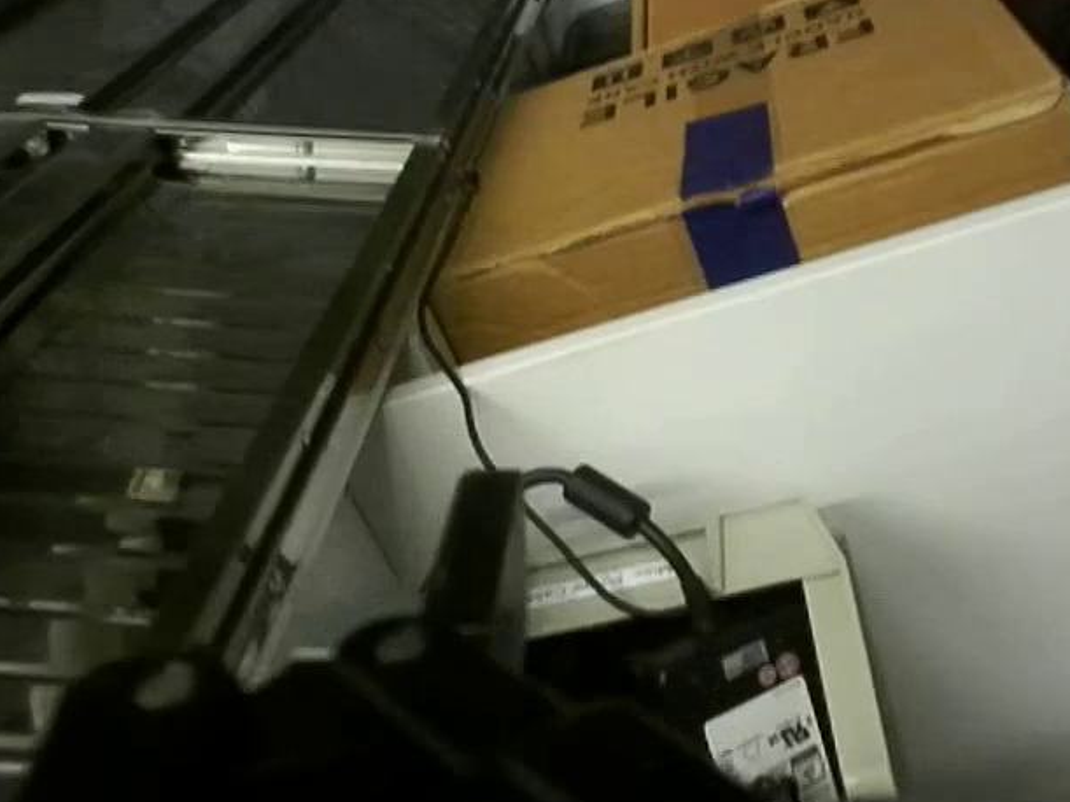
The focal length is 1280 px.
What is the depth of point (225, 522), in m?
0.457
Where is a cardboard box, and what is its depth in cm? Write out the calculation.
Pixel: (834, 123)
Edges: (461, 233), (1040, 54)
Span in the image = √((1040 - 461)² + (233 - 54)²) = 606 px
Actual span ≈ 32.4 cm
Distance = focal length × actual span / span in the image = 1280 × 32.4 / 606 = 68.4 cm
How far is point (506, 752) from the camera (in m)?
0.093
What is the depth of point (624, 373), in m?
0.595
